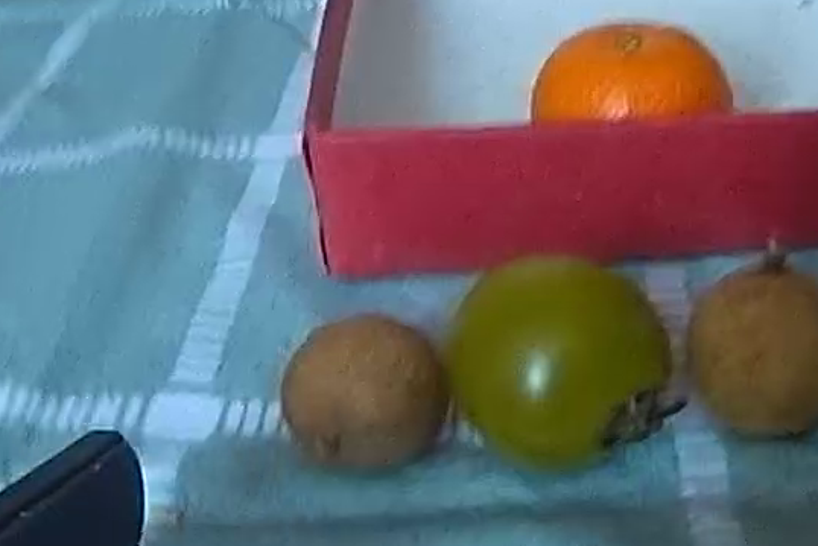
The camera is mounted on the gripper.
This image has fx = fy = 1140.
If the camera were pointing due north, would the brown round fruit at (361, 390) be east or west of the green tomato at (555, 349)?
West.
To decrease the gap between the orange at (615, 67) and the brown round fruit at (361, 390) by moving only the orange at (615, 67), do I sweep it left or right in the image?
Left.
Would the green tomato at (555, 349) be cut away before the middle if you cropped the photo bit by bit from its right side?
Yes.
